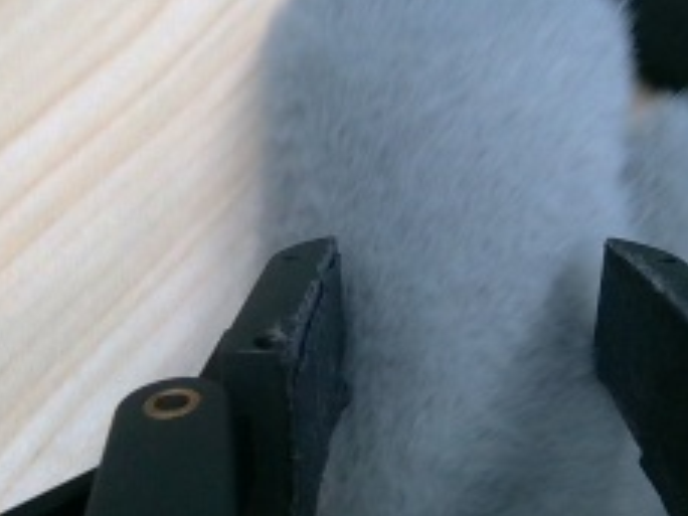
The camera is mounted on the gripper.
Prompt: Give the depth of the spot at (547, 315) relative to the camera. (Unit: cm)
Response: I'd say 10.2 centimetres.

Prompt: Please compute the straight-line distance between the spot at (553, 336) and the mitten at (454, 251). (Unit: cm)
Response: Just about 2.1 centimetres.

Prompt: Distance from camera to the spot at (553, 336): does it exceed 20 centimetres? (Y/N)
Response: N

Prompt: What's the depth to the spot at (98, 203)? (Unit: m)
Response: The camera is 0.154 metres from the spot at (98, 203).

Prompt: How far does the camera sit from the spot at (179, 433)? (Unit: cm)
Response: The depth is 6.4 centimetres.

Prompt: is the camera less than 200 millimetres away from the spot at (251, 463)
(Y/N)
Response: Y

